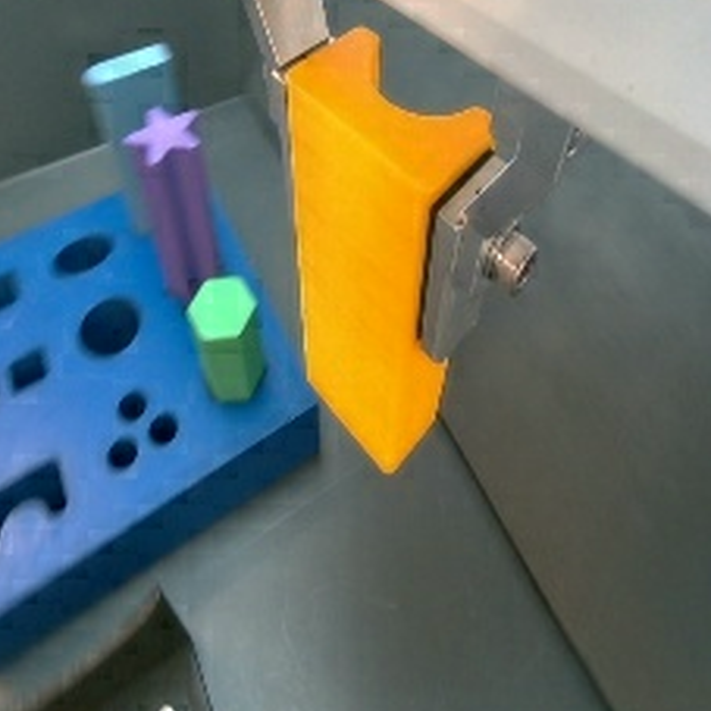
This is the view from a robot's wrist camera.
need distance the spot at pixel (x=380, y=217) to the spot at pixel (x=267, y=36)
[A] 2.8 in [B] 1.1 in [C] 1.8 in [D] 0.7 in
[C]
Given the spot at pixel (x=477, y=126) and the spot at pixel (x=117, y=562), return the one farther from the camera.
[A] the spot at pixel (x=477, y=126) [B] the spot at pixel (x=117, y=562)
[B]
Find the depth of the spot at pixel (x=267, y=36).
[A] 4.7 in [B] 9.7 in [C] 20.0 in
[A]
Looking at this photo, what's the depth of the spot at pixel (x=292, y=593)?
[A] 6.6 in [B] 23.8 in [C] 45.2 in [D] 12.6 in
[D]
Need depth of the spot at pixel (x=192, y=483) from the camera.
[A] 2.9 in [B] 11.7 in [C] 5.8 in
[B]
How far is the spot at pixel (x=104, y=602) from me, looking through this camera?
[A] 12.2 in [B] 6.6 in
[A]
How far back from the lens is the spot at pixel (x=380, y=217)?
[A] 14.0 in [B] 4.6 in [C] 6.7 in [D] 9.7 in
[B]
